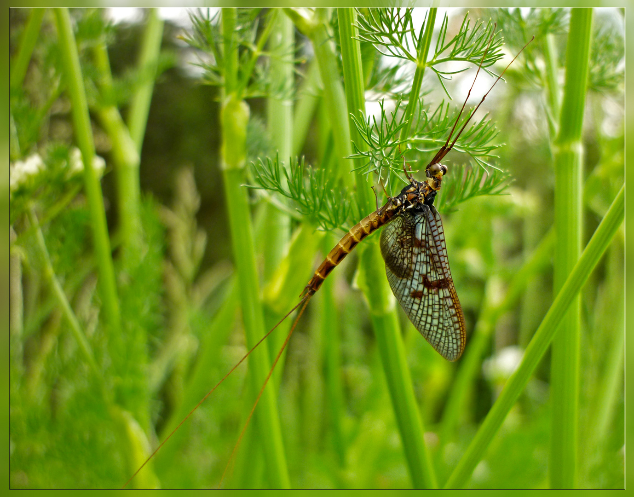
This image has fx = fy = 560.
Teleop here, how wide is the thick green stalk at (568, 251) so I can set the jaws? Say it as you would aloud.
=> three millimetres
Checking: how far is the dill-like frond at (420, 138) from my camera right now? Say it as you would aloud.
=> sixty-three millimetres
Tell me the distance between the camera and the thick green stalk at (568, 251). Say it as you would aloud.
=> seventy-four millimetres
